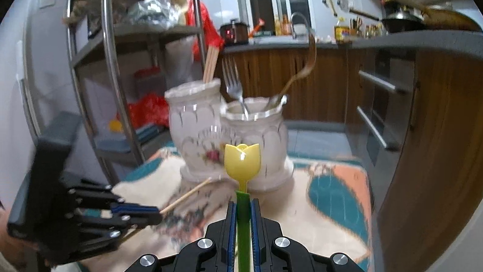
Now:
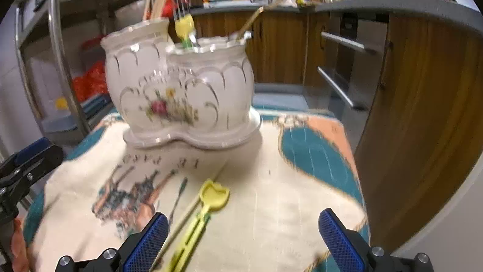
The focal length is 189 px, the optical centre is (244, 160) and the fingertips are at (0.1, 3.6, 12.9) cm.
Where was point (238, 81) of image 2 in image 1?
[275, 142]
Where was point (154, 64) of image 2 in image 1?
[210, 122]
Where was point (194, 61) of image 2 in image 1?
[242, 124]
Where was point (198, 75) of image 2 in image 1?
[245, 136]
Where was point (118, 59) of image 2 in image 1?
[181, 115]
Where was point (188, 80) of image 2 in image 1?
[237, 139]
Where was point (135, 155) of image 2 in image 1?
[189, 188]
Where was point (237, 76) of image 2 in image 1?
[274, 139]
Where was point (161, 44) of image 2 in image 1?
[216, 105]
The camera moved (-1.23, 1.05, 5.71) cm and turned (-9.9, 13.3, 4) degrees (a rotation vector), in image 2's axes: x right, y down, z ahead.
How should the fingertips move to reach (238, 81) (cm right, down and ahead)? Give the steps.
Same point in image 1: (275, 142)
Lens distortion: too large to triangulate
Depth by eye ≈ 16.2 cm
Right of the camera ≈ -0.5 cm
Down from the camera ≈ -7.2 cm
From the fingertips = (right, down, depth) - fingertips = (-0.5, -7.2, 16.2) - (0.1, 3.6, 12.9) = (-0.6, -10.8, 3.3) cm
Between the fingers? no
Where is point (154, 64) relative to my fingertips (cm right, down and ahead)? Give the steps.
Same point in image 1: (210, 122)
Lens distortion: too large to triangulate
Depth by eye ≈ 15.0 cm
Right of the camera ≈ -8.7 cm
Down from the camera ≈ -9.4 cm
From the fingertips = (right, down, depth) - fingertips = (-8.7, -9.4, 15.0) - (0.1, 3.6, 12.9) = (-8.8, -13.0, 2.1) cm
Between the fingers? no
